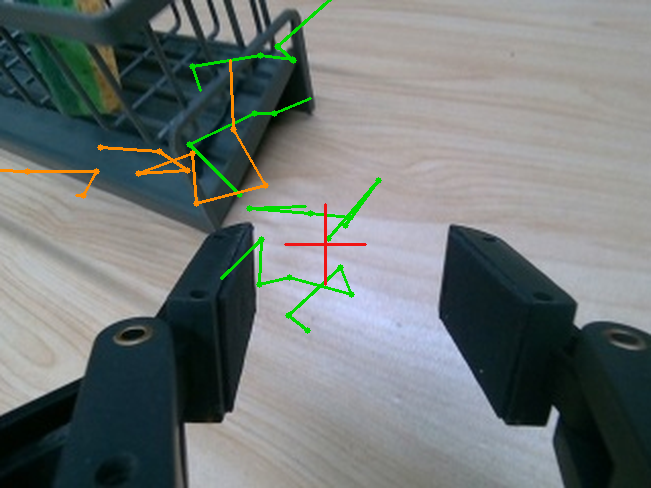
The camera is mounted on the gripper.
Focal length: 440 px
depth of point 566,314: 2.9 inches
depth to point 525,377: 3.0 inches
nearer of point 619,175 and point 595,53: point 619,175
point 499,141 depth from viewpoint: 8.4 inches
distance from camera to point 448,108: 9.2 inches
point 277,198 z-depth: 8.4 inches
